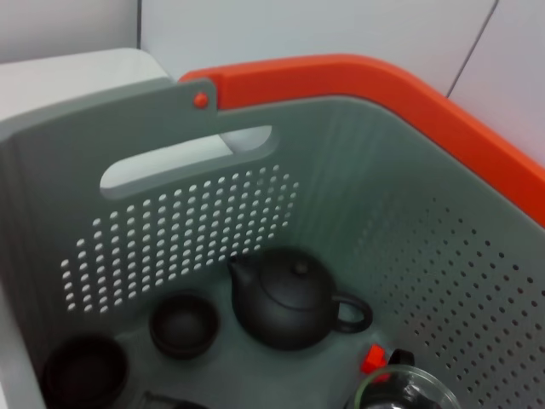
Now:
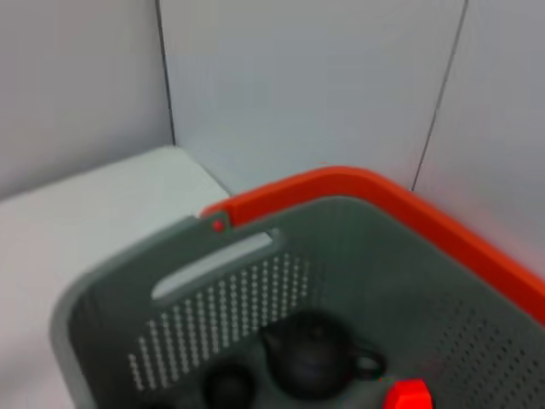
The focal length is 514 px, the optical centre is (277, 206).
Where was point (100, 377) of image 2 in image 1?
[17, 278]
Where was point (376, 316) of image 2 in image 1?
[368, 259]
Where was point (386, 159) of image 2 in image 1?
[415, 62]
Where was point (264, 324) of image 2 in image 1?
[233, 254]
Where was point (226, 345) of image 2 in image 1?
[185, 272]
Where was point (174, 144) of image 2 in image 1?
[140, 53]
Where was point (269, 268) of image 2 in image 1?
[252, 181]
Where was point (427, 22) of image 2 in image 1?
out of view
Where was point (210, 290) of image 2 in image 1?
[178, 193]
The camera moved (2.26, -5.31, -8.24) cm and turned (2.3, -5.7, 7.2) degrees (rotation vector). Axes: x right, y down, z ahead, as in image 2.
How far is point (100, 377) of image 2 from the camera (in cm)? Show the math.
In image 1: (17, 278)
Lens distortion: small
Corrected for the turn = (17, 278) rotated by (-2.3, 5.7, -7.2) degrees = (88, 323)
Parallax in y = 323 - 377 = -54 px
Pixels from centre = 323 - 206 = 117 px
Depth = (focal length * move down - pixels from centre * move ahead) / parallax = (514 * (-5.31) - 117 * (-8.24)) / (-54) = (-2729.34 - (-964.08)) / (-54) = -1765.26 / (-54) = 32.7 cm
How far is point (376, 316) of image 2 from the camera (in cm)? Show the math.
In image 1: (368, 259)
Lens distortion: small
Corrected for the turn = (368, 259) rotated by (-2.3, 5.7, -7.2) degrees = (430, 266)
Parallax in x = 430 - 376 = 54 px
Pixels from centre = 430 - 277 = 153 px
Depth = (focal length * move right - pixels from centre * move ahead) / parallax = (514 * 2.26 - 153 * (-8.24)) / 54 = (1161.64 - (-1260.72)) / 54 = 2422.36 / 54 = 44.9 cm
